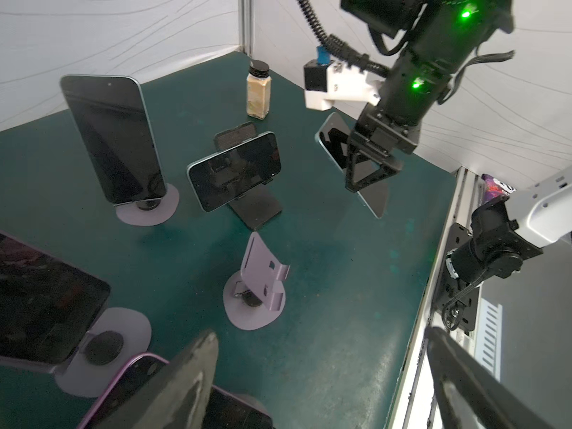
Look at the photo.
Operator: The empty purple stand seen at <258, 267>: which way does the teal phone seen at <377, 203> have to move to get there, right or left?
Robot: left
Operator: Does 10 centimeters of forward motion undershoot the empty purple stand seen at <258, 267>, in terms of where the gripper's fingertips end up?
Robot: yes
